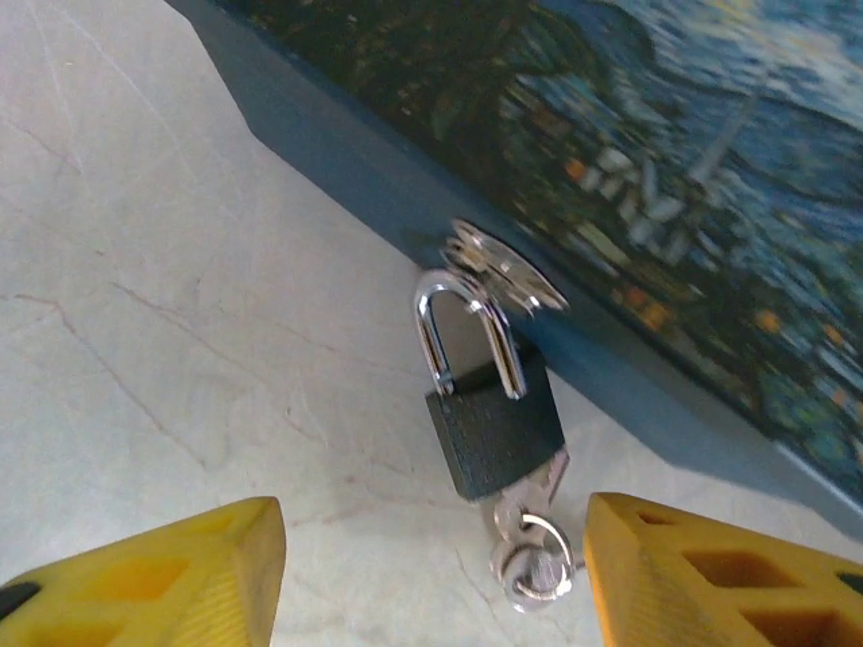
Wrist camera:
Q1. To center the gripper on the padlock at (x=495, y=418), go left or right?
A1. right

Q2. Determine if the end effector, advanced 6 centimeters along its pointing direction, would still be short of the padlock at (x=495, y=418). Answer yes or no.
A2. no

